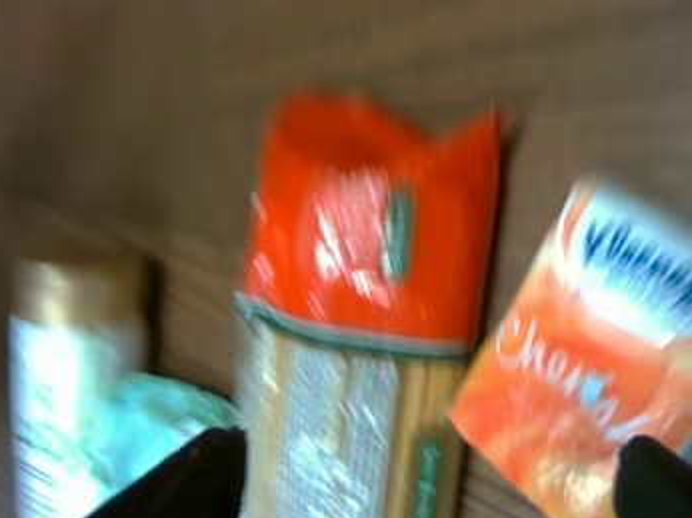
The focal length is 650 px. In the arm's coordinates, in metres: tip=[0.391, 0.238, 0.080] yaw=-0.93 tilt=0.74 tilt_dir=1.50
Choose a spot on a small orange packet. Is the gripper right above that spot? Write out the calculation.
Small orange packet: pixel (643, 329)
Where the gripper would land: (579, 396)
Offset right in the picture ~ 0.014 m
Offset up in the picture ~ 0.016 m
Picture right, in the arm's axes = (cos(yaw), sin(yaw)) = (cos(-0.93), sin(-0.93)) = (0.598, -0.802)
Picture up, in the arm's axes = (-sin(yaw), cos(yaw)) = (0.802, 0.598)
Move = offset right * picture right + offset up * picture up = 0.014 * (0.598, -0.802) + 0.016 * (0.802, 0.598) = (0.021, -0.002) m
Goal = tip + move = (0.391, 0.238) + (0.021, -0.002) = (0.412, 0.236) m
Length of the move = sqrt(0.021**2 + (-0.002)**2) = 0.021 m
Lined up (within 0.02 m)? 0.021 >= 0.02, so no
